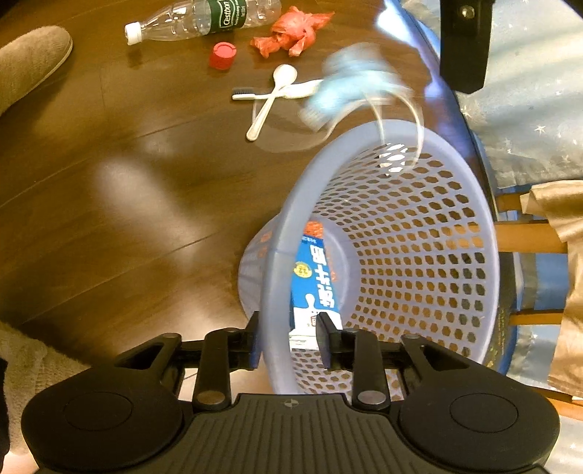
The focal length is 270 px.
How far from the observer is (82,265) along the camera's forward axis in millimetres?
237

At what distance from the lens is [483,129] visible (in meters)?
0.531

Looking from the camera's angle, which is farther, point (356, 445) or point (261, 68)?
point (261, 68)

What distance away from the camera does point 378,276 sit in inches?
11.90

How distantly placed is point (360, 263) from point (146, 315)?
0.256 metres

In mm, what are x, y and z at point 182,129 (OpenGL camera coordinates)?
(-128, 130, -297)

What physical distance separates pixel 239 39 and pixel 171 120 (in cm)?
17.6

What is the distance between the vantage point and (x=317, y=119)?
0.372 m

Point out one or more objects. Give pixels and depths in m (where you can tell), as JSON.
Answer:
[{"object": "floor", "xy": [108, 175], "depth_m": 0.256}, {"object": "blue face mask", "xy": [350, 86]}, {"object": "blue milk carton", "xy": [313, 288]}, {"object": "basket", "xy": [280, 234], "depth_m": 0.122}]

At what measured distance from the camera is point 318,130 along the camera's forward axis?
373 mm

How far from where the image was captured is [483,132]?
54.3cm

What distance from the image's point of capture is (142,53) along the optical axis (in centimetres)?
27.8

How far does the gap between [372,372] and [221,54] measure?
1.257ft

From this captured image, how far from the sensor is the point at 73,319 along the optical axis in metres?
0.225

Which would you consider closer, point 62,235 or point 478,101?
point 62,235

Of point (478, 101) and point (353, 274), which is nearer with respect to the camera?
point (353, 274)

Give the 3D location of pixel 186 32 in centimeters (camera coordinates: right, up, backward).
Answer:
(-13.6, 27.4, -27.7)

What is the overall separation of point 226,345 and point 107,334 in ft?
0.811
